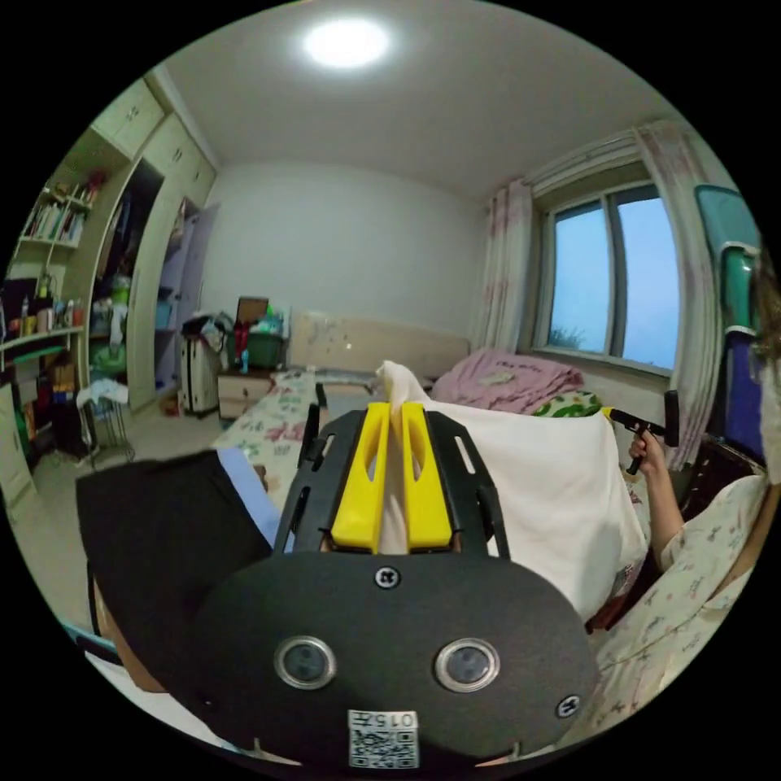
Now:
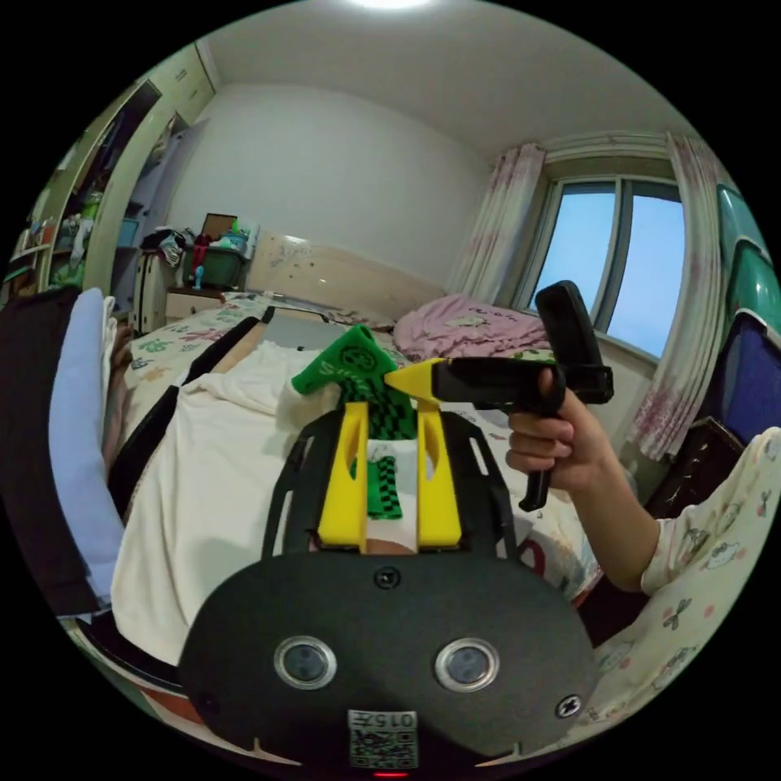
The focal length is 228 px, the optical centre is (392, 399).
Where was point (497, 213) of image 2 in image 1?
[502, 259]
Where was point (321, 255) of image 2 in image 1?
[352, 327]
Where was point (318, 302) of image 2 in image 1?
[357, 370]
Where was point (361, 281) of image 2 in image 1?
[392, 345]
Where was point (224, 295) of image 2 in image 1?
[272, 377]
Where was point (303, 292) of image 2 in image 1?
[341, 363]
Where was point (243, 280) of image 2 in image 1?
[285, 357]
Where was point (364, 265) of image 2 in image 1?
[392, 331]
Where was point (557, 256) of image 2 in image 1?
[564, 291]
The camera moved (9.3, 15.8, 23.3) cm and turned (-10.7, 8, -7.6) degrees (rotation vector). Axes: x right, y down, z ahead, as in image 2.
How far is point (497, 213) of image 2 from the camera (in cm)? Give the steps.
Same point in image 1: (502, 259)
Lens distortion: too large to triangulate
Estimated depth ≈ 194.4 cm
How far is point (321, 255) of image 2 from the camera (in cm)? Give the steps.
Same point in image 1: (352, 327)
Lens distortion: too large to triangulate
Estimated depth ≈ 223.5 cm
